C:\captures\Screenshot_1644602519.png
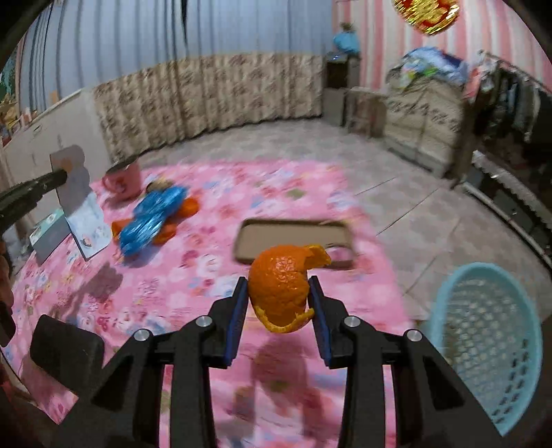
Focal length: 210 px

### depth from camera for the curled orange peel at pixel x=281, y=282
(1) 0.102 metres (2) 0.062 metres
(1) 0.102 metres

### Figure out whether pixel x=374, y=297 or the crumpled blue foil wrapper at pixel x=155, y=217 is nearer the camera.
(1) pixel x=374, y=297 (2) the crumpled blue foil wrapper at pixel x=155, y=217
(1) pixel x=374, y=297

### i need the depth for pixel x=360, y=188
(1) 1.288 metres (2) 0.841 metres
(1) 1.288 metres

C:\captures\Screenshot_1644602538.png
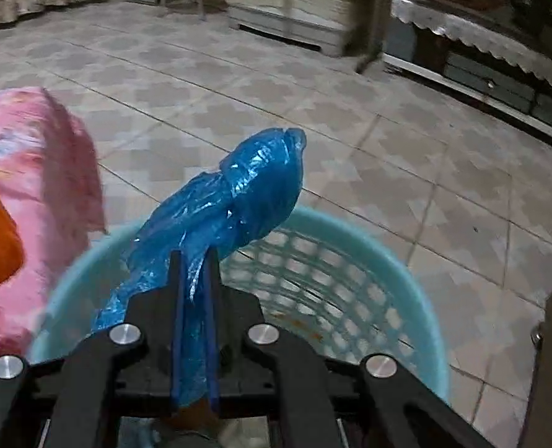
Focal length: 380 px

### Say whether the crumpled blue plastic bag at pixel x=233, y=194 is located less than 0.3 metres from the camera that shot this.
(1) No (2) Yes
(2) Yes

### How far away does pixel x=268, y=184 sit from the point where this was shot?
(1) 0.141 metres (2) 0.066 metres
(1) 0.141 metres

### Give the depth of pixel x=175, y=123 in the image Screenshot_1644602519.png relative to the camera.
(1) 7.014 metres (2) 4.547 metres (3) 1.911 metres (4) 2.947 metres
(3) 1.911 metres

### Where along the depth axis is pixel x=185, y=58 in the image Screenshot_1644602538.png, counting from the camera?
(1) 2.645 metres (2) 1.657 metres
(2) 1.657 metres

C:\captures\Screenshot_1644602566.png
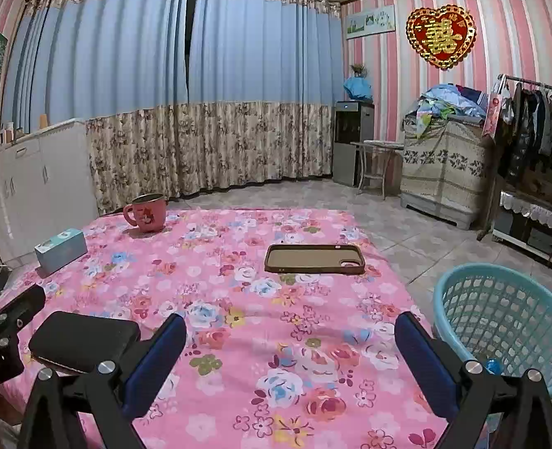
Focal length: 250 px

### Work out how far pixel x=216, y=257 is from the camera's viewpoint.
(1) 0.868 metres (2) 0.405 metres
(2) 0.405 metres

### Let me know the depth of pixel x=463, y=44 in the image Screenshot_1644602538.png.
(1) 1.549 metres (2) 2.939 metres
(1) 1.549 metres

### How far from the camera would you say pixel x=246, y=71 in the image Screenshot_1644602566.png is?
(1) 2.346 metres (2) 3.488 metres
(1) 2.346 metres

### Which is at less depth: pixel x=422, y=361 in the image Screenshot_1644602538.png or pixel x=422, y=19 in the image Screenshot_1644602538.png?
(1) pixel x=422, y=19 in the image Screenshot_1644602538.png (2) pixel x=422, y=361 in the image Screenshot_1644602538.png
(2) pixel x=422, y=361 in the image Screenshot_1644602538.png

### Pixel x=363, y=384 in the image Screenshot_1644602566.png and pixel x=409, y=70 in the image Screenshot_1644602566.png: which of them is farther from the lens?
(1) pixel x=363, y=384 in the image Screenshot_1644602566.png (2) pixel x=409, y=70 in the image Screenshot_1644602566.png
(2) pixel x=409, y=70 in the image Screenshot_1644602566.png

